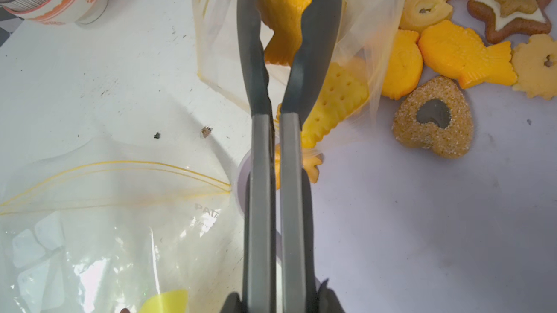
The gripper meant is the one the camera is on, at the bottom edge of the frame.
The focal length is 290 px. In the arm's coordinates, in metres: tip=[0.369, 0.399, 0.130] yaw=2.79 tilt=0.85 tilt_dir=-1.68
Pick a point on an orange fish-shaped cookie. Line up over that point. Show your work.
Orange fish-shaped cookie: at (457, 55)
Going straight down, the gripper lands at: (298, 280)
Offset right in the image ~ 0.114 m
Offset up in the image ~ 0.131 m
Image right, in the arm's axes = (cos(yaw), sin(yaw)) = (cos(2.79), sin(2.79)) = (-0.939, 0.344)
Image up, in the arm's axes = (-sin(yaw), cos(yaw)) = (-0.344, -0.939)
Move = offset right * image right + offset up * image up = 0.114 * (-0.939, 0.344) + 0.131 * (-0.344, -0.939) = (-0.152, -0.084) m
Target = tip + move = (0.369, 0.399) + (-0.152, -0.084) = (0.217, 0.315) m
Length of the move = sqrt((-0.152)**2 + (-0.084)**2) = 0.174 m
Lined up already (within 0.02 m)? 0.174 >= 0.02, so no
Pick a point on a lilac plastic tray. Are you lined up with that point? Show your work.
Lilac plastic tray: at (485, 258)
Going straight down, the gripper lands at: (298, 280)
Offset right in the image ~ 0.111 m
Offset up in the image ~ 0.014 m
Image right, in the arm's axes = (cos(yaw), sin(yaw)) = (cos(2.79), sin(2.79)) = (-0.939, 0.344)
Image up, in the arm's axes = (-sin(yaw), cos(yaw)) = (-0.344, -0.939)
Move = offset right * image right + offset up * image up = 0.111 * (-0.939, 0.344) + 0.014 * (-0.344, -0.939) = (-0.109, 0.025) m
Target = tip + move = (0.369, 0.399) + (-0.109, 0.025) = (0.260, 0.424) m
Length of the move = sqrt((-0.109)**2 + 0.025**2) = 0.112 m
Lined up (within 0.02 m)? 0.112 >= 0.02, so no
